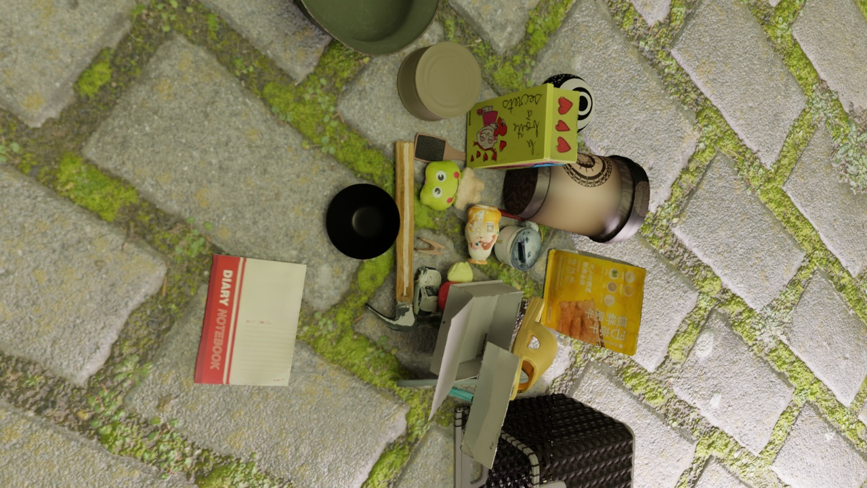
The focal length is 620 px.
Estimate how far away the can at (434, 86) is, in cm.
106.1
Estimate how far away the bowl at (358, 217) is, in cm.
103.8
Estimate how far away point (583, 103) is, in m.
1.16
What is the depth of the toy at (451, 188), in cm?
111.1
